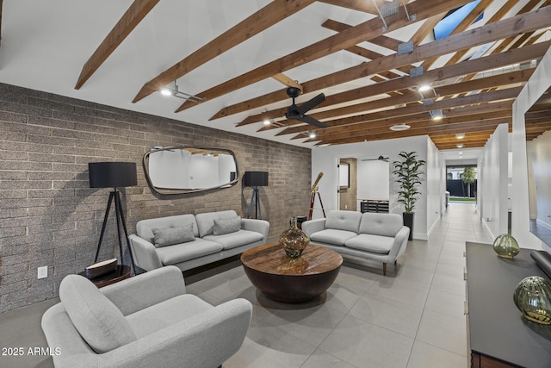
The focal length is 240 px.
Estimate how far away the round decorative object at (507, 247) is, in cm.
197.2
